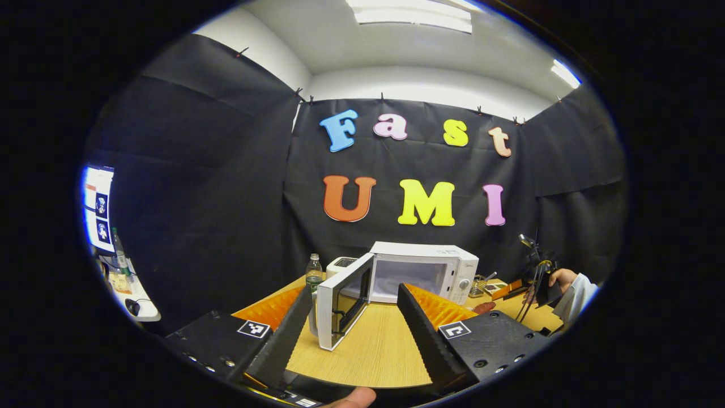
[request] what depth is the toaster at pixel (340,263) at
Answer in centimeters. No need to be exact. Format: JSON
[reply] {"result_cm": 65}
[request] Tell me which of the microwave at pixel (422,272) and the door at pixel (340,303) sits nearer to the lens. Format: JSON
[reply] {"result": "door"}
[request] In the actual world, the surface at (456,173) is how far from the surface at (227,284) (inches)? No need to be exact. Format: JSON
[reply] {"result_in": 58}
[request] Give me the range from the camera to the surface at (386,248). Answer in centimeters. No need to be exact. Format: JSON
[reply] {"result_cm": 67}
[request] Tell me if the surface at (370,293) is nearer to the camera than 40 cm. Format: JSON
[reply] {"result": false}
